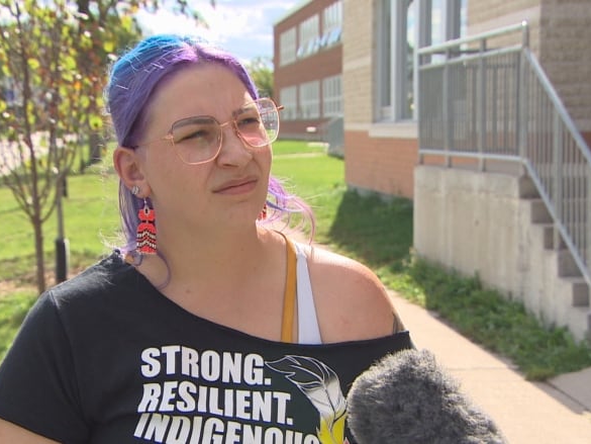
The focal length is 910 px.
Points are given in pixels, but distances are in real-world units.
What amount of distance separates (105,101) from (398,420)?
103 centimetres

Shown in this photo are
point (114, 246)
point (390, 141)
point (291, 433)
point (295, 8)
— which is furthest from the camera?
point (295, 8)

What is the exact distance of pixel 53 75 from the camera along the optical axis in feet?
23.5

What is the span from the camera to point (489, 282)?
311 inches

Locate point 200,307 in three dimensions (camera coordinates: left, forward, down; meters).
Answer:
(0.20, 1.89, 0.18)

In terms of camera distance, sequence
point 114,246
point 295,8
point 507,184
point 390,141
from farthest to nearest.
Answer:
point 295,8 > point 390,141 > point 507,184 > point 114,246

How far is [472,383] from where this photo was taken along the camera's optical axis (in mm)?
5598

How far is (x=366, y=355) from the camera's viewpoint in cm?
186

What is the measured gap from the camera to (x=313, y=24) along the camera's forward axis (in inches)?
1875

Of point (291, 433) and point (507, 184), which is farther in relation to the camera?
point (507, 184)

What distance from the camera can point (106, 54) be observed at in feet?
25.4

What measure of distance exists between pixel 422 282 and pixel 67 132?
3597mm

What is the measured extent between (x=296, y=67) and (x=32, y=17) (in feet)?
149

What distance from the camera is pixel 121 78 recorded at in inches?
74.9

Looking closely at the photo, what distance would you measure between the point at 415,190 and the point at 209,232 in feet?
27.6

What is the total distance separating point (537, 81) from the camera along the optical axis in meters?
6.91

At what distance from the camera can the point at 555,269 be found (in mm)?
6526

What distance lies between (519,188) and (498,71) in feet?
4.02

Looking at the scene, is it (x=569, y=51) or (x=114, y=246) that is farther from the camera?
(x=569, y=51)

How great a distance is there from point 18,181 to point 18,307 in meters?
1.31

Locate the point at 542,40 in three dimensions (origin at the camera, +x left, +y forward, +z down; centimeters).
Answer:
(-233, 858, -171)

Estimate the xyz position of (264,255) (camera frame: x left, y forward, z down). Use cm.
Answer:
(7, 198, 7)

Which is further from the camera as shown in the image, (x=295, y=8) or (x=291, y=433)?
(x=295, y=8)
